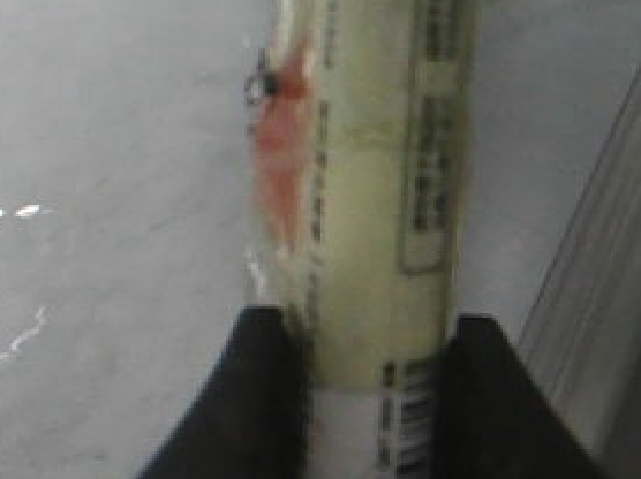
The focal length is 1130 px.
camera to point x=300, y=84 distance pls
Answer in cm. 10.6 centimetres.
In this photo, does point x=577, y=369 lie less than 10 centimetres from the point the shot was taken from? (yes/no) No.
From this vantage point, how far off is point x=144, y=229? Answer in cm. 17.7 centimetres.
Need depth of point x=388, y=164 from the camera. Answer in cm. 10.3 centimetres.
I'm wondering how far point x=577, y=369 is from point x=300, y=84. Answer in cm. 10.9 centimetres.
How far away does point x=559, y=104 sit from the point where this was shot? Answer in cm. 21.5 centimetres.
